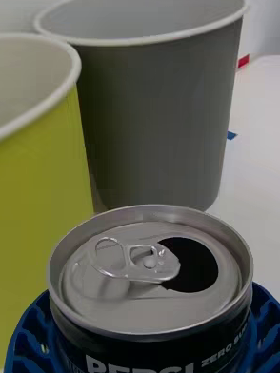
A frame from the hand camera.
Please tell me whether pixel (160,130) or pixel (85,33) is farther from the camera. pixel (85,33)
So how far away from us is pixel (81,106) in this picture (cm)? 34.6 cm
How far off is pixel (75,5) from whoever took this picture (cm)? 40.5 cm
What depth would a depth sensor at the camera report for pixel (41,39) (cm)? 30.4 cm
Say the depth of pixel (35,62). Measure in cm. 31.6 cm
